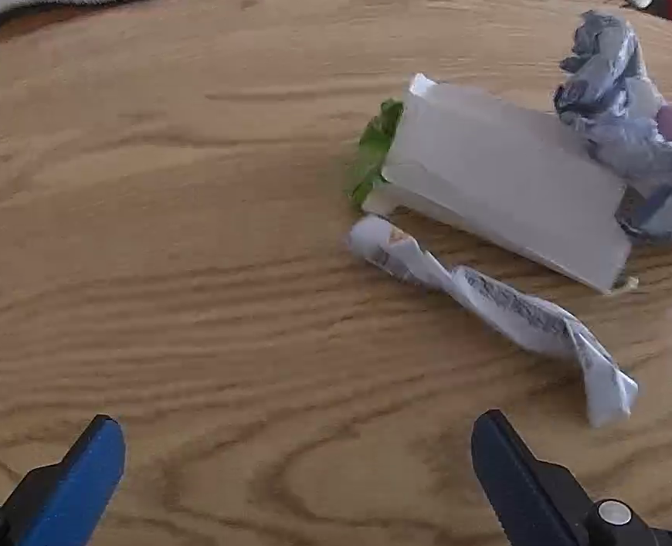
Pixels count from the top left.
Is the point at (230, 43) nearer to the camera than the point at (391, 476), or the other way round?
Options: the point at (391, 476) | the point at (230, 43)
the point at (391, 476)
Is the point at (189, 442) nearer to the camera than the point at (113, 459), or the other way round?
Options: the point at (189, 442) | the point at (113, 459)
the point at (113, 459)
Is the point at (506, 392) nearer to the camera than the point at (242, 533), or the other way round?
Options: the point at (242, 533) | the point at (506, 392)
the point at (242, 533)
Estimate how far from the lens the point at (429, 230) is.
Options: 7in | 3in | 4in | 5in
7in
Taking depth into account, what's the distance between the point at (429, 230) and the point at (189, 442)?
Options: 1in | 2in | 10in | 5in
5in
Could you tell me how far apart the point at (391, 476) and the point at (242, 533) really are?
Options: 7in | 4in | 15in | 2in
2in
